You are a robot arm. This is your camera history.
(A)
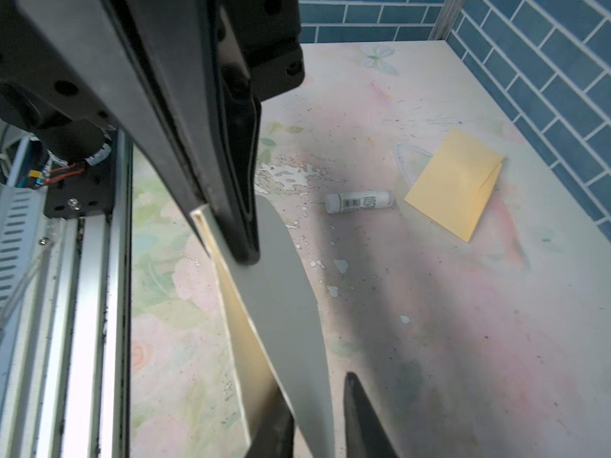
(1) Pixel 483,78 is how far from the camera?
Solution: Approximately 61.6 cm
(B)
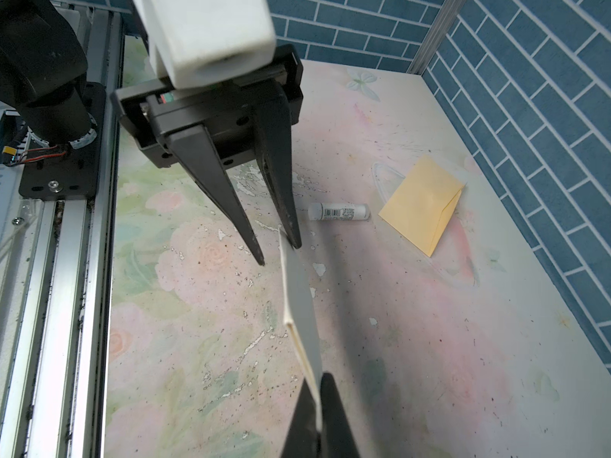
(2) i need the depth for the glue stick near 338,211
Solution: Approximately 39.9 cm
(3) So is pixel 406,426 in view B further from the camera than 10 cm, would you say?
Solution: Yes
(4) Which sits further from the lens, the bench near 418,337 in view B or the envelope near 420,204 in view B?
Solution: The envelope
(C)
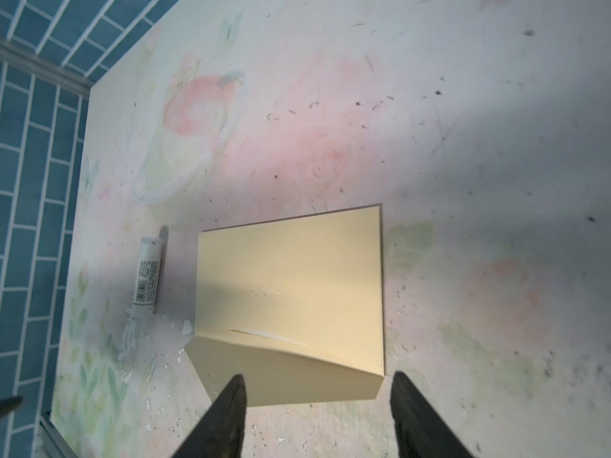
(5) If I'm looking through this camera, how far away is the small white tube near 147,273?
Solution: Approximately 34.2 cm
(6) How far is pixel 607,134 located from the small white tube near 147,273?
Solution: Approximately 42.8 cm
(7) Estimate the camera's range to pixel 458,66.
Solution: Approximately 17.1 cm
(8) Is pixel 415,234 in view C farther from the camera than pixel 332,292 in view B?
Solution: No
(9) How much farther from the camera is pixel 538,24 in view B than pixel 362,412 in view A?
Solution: 42.9 cm
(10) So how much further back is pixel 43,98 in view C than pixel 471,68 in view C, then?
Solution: Approximately 47.2 cm
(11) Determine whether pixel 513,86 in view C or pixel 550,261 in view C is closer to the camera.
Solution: Pixel 550,261 in view C
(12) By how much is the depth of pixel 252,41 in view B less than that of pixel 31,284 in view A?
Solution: 20.5 cm
